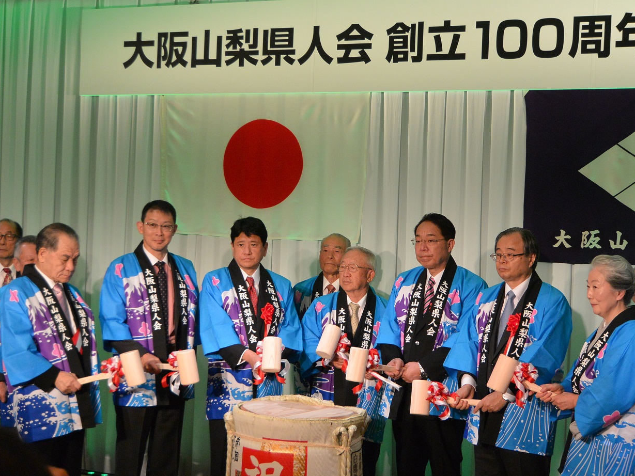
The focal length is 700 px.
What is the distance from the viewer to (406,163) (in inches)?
166

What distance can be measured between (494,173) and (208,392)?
2.01 m

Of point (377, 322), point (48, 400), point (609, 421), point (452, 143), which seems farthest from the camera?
point (452, 143)

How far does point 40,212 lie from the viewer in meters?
4.71

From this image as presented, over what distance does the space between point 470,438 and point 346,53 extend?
2.33 meters

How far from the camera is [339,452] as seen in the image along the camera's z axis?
2.55 m

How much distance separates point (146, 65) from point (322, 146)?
124 centimetres

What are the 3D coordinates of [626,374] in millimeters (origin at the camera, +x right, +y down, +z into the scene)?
(1032, 457, 2325)

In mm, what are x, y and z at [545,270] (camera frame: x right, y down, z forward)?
(1284, 182, 3925)

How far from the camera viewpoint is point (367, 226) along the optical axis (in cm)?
422

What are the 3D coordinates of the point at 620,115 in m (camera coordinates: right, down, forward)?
(1.65, -0.67, 3.80)

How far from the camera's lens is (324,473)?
8.36 ft

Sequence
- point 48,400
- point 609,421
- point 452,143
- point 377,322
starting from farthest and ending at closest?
point 452,143 > point 377,322 > point 48,400 > point 609,421

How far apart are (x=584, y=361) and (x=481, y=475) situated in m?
0.71

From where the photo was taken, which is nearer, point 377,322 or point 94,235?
point 377,322

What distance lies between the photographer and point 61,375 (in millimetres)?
2778

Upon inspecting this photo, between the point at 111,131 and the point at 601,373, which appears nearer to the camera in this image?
the point at 601,373

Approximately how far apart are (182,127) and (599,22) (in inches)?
99.6

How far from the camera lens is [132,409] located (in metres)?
3.24

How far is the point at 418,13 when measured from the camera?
4.03 m

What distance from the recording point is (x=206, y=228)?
14.5 ft

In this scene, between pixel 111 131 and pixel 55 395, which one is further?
pixel 111 131

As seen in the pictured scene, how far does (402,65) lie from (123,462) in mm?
2584
